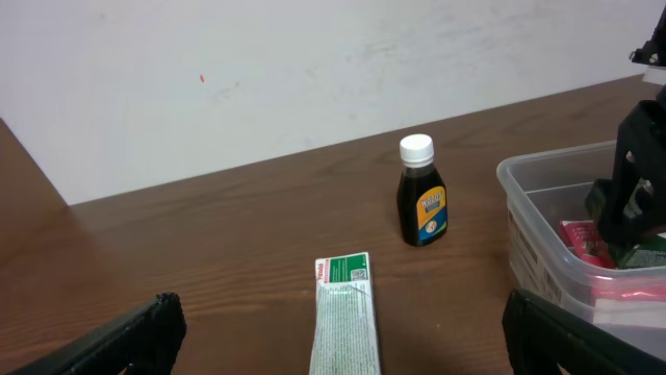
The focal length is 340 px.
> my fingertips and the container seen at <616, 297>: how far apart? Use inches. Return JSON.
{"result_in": 6.3}
